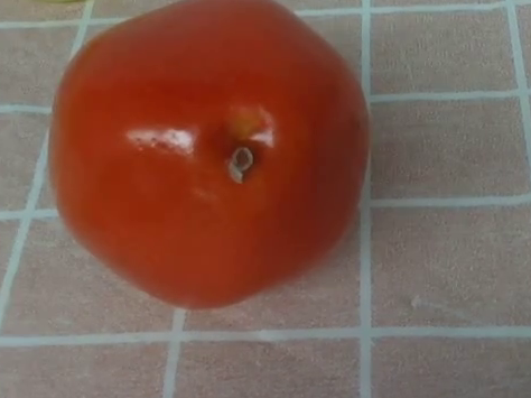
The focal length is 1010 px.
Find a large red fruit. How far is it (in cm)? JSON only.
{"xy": [211, 105], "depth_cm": 22.1}
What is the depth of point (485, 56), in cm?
32.6
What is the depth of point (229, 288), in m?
0.237
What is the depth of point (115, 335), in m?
0.265
